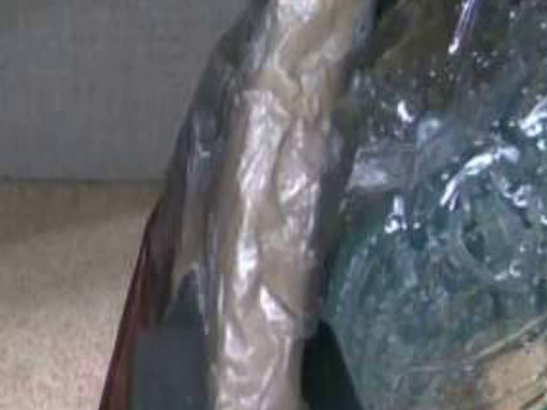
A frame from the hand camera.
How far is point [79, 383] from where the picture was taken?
Approximately 445 mm

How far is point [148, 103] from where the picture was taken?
Approximately 492 mm

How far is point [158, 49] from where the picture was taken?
Approximately 464 mm

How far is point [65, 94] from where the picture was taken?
Approximately 476 mm

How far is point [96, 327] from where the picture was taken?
Approximately 471 mm

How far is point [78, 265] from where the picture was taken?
Approximately 496 mm

